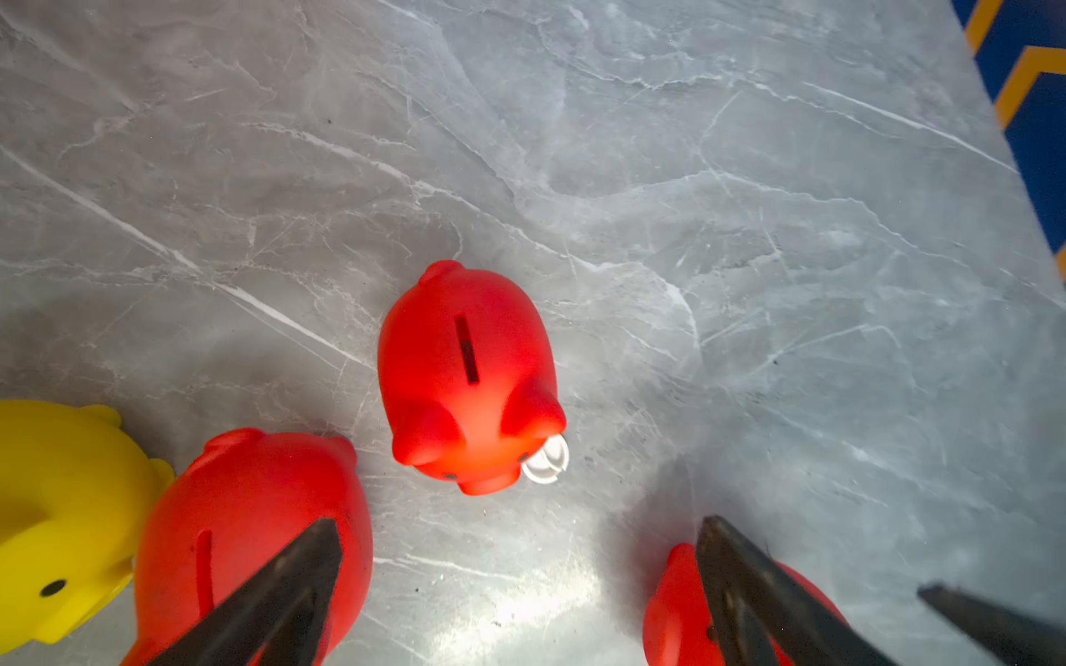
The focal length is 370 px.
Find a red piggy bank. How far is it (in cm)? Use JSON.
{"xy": [464, 350], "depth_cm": 17.8}
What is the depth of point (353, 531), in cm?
19.7
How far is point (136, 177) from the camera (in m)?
0.26
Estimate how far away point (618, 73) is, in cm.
31.7
